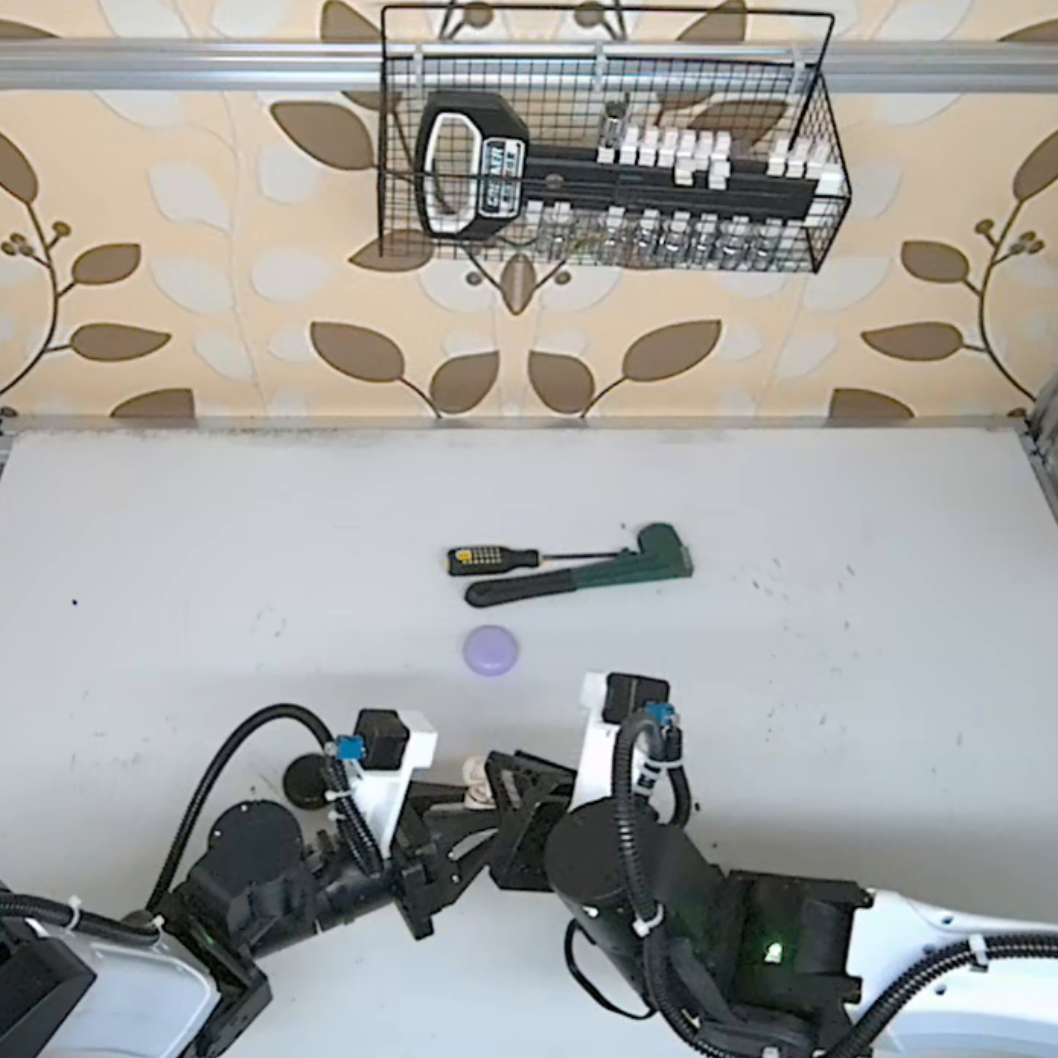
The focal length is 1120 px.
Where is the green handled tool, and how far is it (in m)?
(510, 574), 1.091 m
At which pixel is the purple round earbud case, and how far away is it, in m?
(490, 649), 1.040 m
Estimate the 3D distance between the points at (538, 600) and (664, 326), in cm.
32.2
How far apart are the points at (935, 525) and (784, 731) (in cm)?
29.8
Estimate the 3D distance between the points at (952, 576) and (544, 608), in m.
0.405
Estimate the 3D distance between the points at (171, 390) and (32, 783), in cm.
47.4
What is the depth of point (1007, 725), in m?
0.999
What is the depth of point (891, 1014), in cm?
50.7
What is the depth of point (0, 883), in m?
0.522
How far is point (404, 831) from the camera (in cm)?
72.4
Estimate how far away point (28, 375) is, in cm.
122.6
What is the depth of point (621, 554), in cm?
109.2
